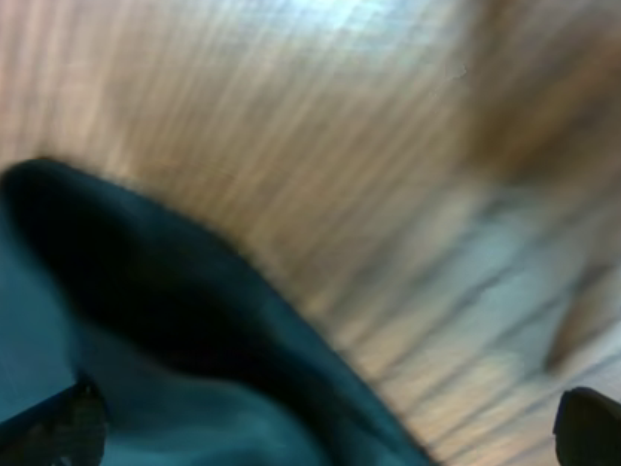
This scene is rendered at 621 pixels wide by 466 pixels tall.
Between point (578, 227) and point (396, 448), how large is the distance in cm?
7.6

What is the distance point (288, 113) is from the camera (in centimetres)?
8.2

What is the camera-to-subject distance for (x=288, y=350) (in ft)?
0.37

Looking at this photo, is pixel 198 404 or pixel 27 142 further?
pixel 198 404

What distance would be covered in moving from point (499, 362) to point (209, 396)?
71mm

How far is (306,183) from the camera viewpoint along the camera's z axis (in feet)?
0.29

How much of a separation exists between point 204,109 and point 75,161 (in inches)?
1.27

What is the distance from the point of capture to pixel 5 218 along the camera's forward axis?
4.20 inches

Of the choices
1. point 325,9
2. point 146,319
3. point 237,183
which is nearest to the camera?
point 325,9

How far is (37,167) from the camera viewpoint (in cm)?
10.0

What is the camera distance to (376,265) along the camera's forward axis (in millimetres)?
95

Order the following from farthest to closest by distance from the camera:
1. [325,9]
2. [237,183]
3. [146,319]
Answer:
1. [146,319]
2. [237,183]
3. [325,9]

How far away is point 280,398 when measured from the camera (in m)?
0.12

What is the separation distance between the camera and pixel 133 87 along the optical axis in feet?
0.28

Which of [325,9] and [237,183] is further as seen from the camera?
[237,183]

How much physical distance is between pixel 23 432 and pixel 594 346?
102 mm

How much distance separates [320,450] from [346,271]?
0.188ft

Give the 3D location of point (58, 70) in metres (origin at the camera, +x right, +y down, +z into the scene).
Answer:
(-0.045, -0.029, 0.088)

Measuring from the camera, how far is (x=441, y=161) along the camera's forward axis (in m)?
0.08

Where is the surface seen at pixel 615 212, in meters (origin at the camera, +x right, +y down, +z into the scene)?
(0.051, -0.003, 0.078)

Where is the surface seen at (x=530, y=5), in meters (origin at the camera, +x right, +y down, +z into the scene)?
(0.030, -0.031, 0.065)
